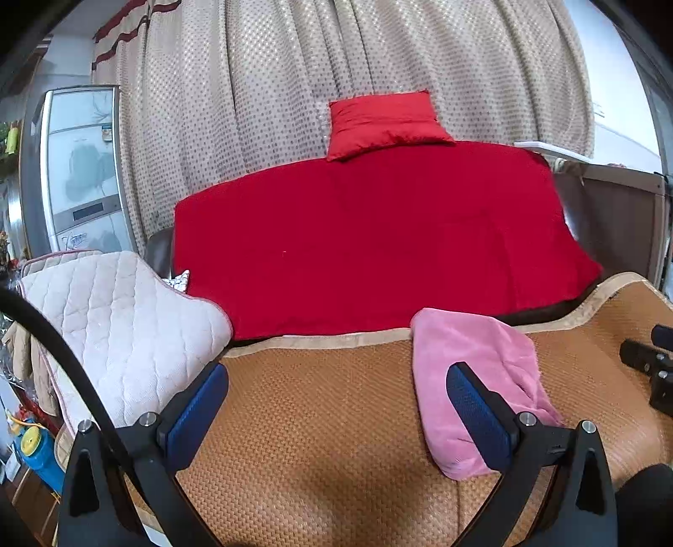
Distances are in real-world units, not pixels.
The Euclidean distance from pixel x=244, y=133 to pixel x=272, y=299 measures 0.666 m.
The image puts pixel x=455, y=293 at a depth of 0.561 m.
Between pixel x=499, y=332 and pixel x=455, y=293, the distance is 0.220 m.
Relative to the camera, pixel x=272, y=299 sits at a depth of 0.645 m.
Measured from the camera, pixel x=499, y=332 is 0.350 m away.
The image puts pixel x=282, y=359 at a depth of 0.528 m.
In terms of distance to the camera, between pixel x=335, y=341 and pixel x=244, y=133 the larger belongs to pixel x=244, y=133.
